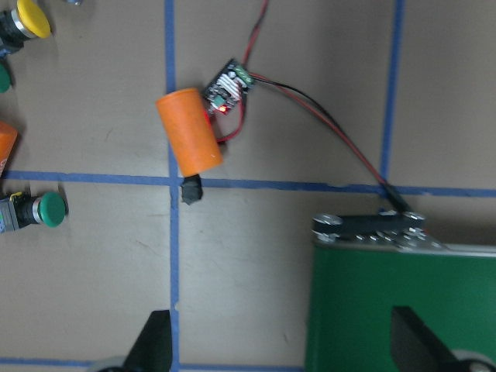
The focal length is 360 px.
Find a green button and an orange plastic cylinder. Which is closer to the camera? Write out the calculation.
Green button: at (52, 205), depth ~ 39.1 cm
Orange plastic cylinder: at (181, 111), depth ~ 35.4 cm
Comparison: 35.4 < 39.1
Answer: orange plastic cylinder
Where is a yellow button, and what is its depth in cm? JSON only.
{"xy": [32, 15], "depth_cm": 34.8}
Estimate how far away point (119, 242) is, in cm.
42.6
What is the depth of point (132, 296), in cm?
44.0
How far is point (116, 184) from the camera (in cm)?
41.2
